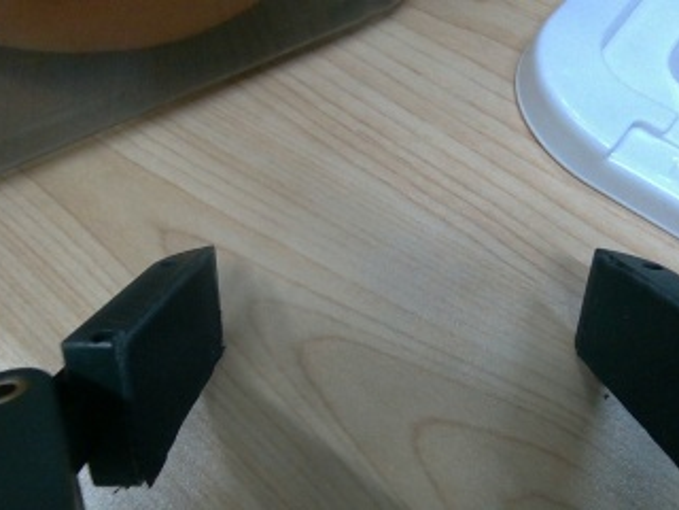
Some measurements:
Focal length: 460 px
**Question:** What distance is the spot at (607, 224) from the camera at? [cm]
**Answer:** 11.3 cm

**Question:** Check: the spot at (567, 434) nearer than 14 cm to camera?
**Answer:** yes

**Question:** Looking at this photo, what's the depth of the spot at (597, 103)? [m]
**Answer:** 0.117 m

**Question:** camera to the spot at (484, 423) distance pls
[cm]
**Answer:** 9.2 cm

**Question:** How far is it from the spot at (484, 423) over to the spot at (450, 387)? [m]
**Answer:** 0.010 m

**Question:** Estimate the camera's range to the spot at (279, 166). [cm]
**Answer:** 12.5 cm

